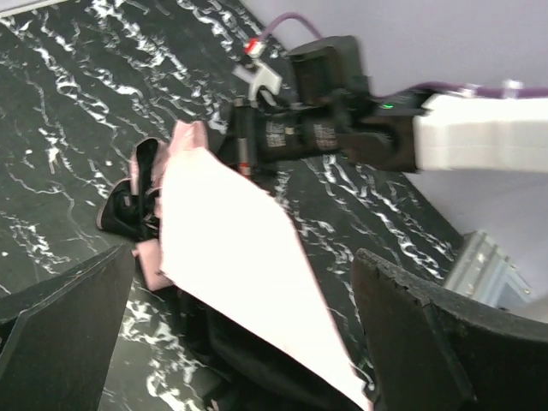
Distance of the spot at pixel (50, 50) from the lens in centimetres? Roughly is fine. Reply in plain English. The spot at pixel (50, 50) sits about 48 cm away.
What is the distance between the camera and the spot at pixel (519, 205) in centimetres? Roughly is fine. Reply in plain English. Maybe 63 cm.
depth of the spot at pixel (530, 271)
(Unit: centimetres) Roughly is fine. Reply in plain English. Approximately 69 cm.
Give me the direct distance from the spot at pixel (504, 156) to the spot at pixel (530, 271). (Unit: centimetres) Roughly is fine. Reply in plain English. It comes to 51 cm.
How far would I have to move to get from the spot at pixel (14, 142) to the spot at pixel (50, 50) in a straight line in centimetres? Roughly is fine. Reply in plain English. Close to 16 cm.
